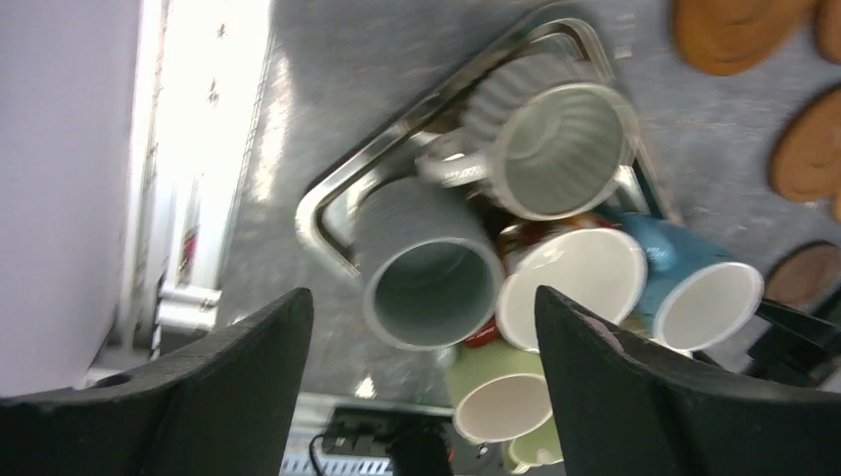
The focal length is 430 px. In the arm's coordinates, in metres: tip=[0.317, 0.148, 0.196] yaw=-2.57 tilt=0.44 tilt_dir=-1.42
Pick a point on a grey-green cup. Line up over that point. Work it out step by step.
Grey-green cup: pixel (430, 267)
Going straight down, the gripper lands at: (374, 147)
Error right in the image ≈ 0.037 m
Error up in the image ≈ -0.092 m
Image right, in the arm's axes = (cos(yaw), sin(yaw)) = (cos(-2.57), sin(-2.57)) = (-0.841, -0.541)
Image up, in the arm's axes = (-sin(yaw), cos(yaw)) = (0.541, -0.841)
Move = error right · image right + error up · image up = 0.037 · (-0.841, -0.541) + (-0.092) · (0.541, -0.841) = (-0.081, 0.057) m
Goal = tip + move = (0.317, 0.148) + (-0.081, 0.057) = (0.236, 0.205) m
Distance to move = √((-0.081)² + 0.057²) = 0.099 m
Lined up already (within 0.02 m)? 0.099 ≥ 0.02, so no
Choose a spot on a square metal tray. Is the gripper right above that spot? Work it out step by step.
Square metal tray: pixel (552, 30)
Going straight down, the gripper lands at: (374, 147)
Error right in the image ≈ 0.126 m
Error up in the image ≈ 0.076 m
Image right, in the arm's axes = (cos(yaw), sin(yaw)) = (cos(-2.57), sin(-2.57)) = (-0.841, -0.541)
Image up, in the arm's axes = (-sin(yaw), cos(yaw)) = (0.541, -0.841)
Move = error right · image right + error up · image up = 0.126 · (-0.841, -0.541) + 0.076 · (0.541, -0.841) = (-0.065, -0.132) m
Goal = tip + move = (0.317, 0.148) + (-0.065, -0.132) = (0.252, 0.016) m
Distance to move = √((-0.065)² + (-0.132)²) = 0.147 m
Lined up (within 0.02 m)? 0.147 ≥ 0.02, so no
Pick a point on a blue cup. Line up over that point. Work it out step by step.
Blue cup: pixel (702, 293)
Going straight down, the gripper lands at: (374, 147)
Error right in the image ≈ 0.224 m
Error up in the image ≈ -0.094 m
Image right, in the arm's axes = (cos(yaw), sin(yaw)) = (cos(-2.57), sin(-2.57)) = (-0.841, -0.541)
Image up, in the arm's axes = (-sin(yaw), cos(yaw)) = (0.541, -0.841)
Move = error right · image right + error up · image up = 0.224 · (-0.841, -0.541) + (-0.094) · (0.541, -0.841) = (-0.239, -0.042) m
Goal = tip + move = (0.317, 0.148) + (-0.239, -0.042) = (0.078, 0.106) m
Distance to move = √((-0.239)² + (-0.042)²) = 0.243 m
Lined up already (within 0.02 m)? 0.243 ≥ 0.02, so no
